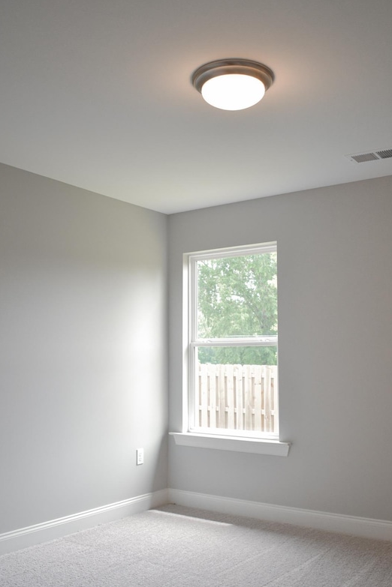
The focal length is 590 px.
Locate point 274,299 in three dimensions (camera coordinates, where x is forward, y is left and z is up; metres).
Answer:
(4.72, -0.63, -0.05)

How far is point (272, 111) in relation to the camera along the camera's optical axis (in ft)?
10.0

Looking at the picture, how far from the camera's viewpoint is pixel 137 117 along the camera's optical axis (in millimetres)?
3135

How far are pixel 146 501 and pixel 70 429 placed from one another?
1.06 m

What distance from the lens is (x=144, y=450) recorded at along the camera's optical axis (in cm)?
486

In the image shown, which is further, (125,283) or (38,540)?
(125,283)

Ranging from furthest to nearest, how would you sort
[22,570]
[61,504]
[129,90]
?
[61,504]
[22,570]
[129,90]

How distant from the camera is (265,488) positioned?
14.7ft

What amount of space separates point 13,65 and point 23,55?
11 cm

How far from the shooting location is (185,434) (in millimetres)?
4950

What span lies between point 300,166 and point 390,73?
131cm

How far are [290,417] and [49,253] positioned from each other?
2159 millimetres

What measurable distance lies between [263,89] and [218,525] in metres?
3.09

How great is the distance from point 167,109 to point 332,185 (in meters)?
1.79

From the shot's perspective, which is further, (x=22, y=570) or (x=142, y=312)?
(x=142, y=312)

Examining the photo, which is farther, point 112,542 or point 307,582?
point 112,542

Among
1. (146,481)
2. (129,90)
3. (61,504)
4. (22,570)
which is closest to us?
(129,90)

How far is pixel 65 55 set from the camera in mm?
2501

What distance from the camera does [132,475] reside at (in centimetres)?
472

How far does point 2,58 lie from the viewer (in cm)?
252

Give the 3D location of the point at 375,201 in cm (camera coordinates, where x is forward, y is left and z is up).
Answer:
(419, -128, 66)

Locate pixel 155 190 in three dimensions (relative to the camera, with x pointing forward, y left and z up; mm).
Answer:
(4483, 303, 782)

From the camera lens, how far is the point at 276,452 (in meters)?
4.43
